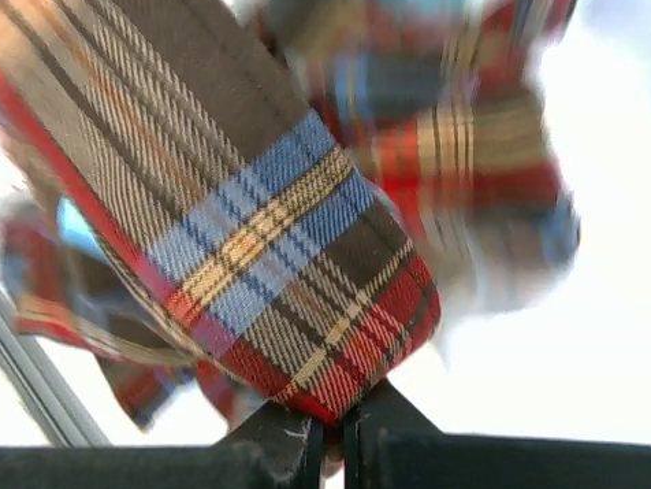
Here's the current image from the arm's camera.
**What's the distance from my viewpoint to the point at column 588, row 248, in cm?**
~31.1 centimetres

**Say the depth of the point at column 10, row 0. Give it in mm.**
~93 millimetres

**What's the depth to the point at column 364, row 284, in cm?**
~9.9 centimetres

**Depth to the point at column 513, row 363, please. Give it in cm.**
~30.2 centimetres

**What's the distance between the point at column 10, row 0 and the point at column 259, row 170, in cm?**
~5.1 centimetres

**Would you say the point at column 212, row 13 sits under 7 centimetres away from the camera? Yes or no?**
no

